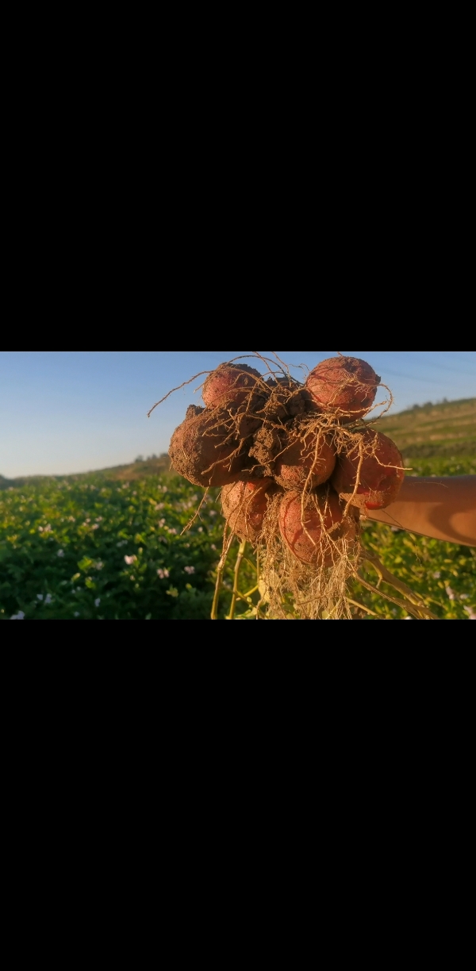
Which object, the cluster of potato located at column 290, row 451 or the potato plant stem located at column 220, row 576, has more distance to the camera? the potato plant stem
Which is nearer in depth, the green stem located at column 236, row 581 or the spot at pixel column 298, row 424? the spot at pixel column 298, row 424
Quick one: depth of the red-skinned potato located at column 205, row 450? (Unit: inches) around 21.5in
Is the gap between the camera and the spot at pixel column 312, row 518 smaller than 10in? no
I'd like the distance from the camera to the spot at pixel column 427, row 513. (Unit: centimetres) around 69.3cm
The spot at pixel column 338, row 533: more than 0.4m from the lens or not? yes
